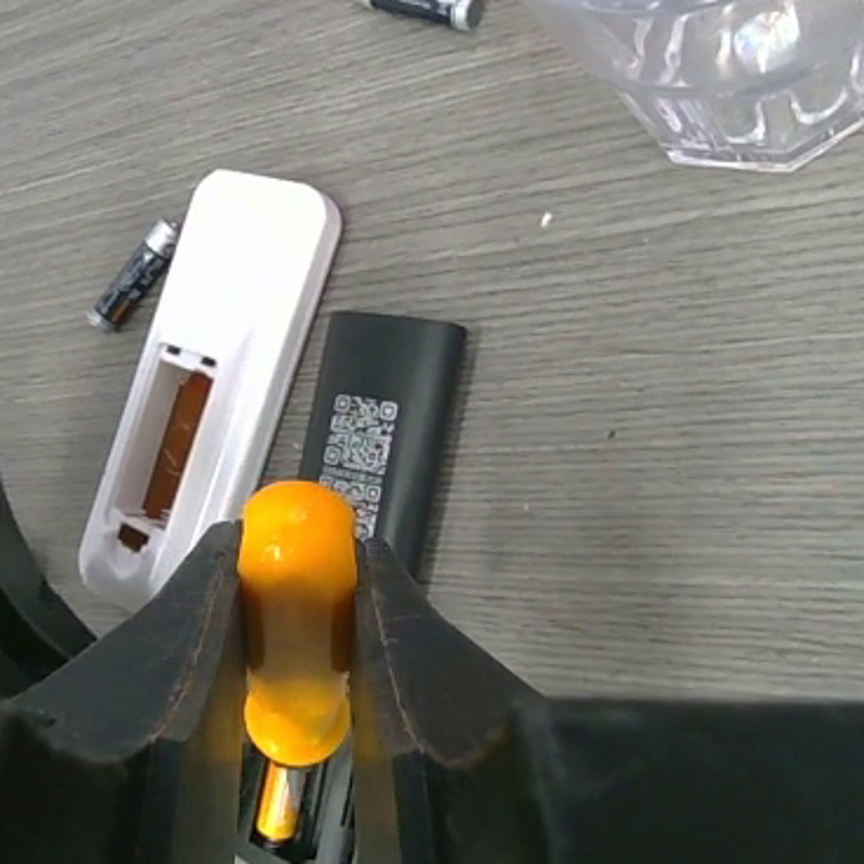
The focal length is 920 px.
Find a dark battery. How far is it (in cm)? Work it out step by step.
Position in the image: (149, 266)
Edges: (100, 327), (176, 226)
Apparent size = √((176 - 100)² + (327 - 226)²) = 126 px
True size ≈ 4.1 cm
Depth = focal length · true size / apparent size = 920 · 4.1 / 126 = 29.9 cm
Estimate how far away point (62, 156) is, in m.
0.33
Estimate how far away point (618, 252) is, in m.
0.22
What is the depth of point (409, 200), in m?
0.25
